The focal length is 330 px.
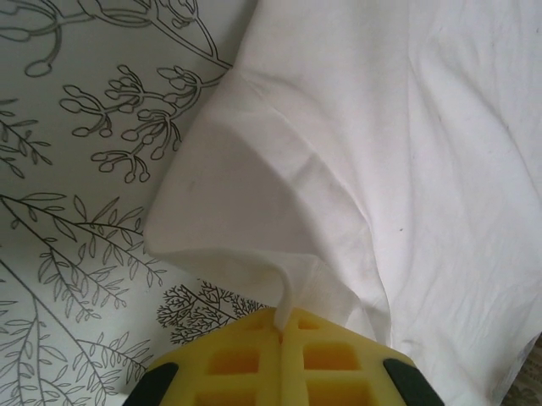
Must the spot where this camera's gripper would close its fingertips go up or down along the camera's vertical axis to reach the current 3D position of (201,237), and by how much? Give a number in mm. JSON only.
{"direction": "up", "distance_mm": 23}

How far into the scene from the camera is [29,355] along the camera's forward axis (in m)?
0.094

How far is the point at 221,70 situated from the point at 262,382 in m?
0.086

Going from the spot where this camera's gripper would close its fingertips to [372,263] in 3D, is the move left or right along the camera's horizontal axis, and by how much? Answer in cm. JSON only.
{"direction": "right", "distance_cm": 5.2}

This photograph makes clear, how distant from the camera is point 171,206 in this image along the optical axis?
0.105 meters

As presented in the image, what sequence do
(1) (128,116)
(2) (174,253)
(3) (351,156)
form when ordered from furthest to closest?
(3) (351,156) > (2) (174,253) > (1) (128,116)

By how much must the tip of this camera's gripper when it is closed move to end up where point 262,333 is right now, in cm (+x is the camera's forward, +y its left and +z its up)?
(-1.8, 0.4, 0.4)

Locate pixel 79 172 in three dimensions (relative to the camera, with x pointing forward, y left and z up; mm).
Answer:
(87, 52, 8)

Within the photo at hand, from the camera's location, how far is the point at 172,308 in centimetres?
11.8

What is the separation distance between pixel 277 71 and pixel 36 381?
0.403 feet

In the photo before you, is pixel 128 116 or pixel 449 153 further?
pixel 449 153

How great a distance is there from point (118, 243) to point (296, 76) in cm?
8.2

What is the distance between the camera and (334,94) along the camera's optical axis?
0.428 ft

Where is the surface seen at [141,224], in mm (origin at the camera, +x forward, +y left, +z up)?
(102, 41, -7)

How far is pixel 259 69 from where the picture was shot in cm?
10.8

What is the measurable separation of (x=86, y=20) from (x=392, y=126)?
129mm

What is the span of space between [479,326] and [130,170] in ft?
1.348

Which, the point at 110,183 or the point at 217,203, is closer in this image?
the point at 110,183

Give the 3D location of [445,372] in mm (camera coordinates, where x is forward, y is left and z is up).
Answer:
(339, -179, -176)

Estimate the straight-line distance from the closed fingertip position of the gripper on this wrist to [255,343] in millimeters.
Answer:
23

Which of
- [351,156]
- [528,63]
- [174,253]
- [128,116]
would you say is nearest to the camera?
[128,116]

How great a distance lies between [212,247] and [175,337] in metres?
0.039

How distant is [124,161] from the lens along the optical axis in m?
0.093

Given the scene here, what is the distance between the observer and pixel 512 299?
420mm

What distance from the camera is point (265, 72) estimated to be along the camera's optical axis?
0.110 metres

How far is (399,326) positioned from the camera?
236 mm

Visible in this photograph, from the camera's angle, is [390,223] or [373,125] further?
[390,223]
